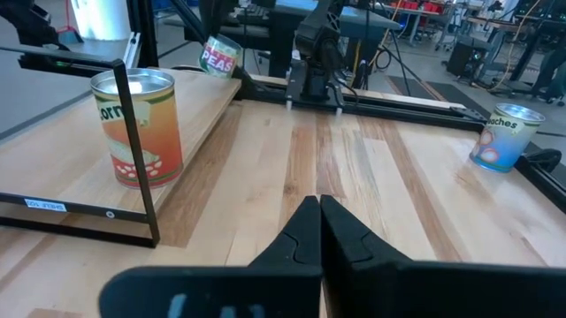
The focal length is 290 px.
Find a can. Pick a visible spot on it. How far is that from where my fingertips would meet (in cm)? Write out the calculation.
Where the fingertips would meet: at (313, 210), depth ~ 10.9 cm
Can: at (514, 123), depth ~ 44.1 cm
Ahead = object depth - fingertip depth = 44.1 - 10.9 = 33.2 cm
Right of the fingertips ~ 34.6 cm
Down from the fingertips ~ -7.9 cm
Straight-line distance = sqrt(ahead**2 + right**2 + down**2) = sqrt(33.2**2 + 34.6**2 + (-7.9)**2) = 48.6 cm
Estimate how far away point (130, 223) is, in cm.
28.6
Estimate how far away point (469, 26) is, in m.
4.099
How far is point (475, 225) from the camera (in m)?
0.361
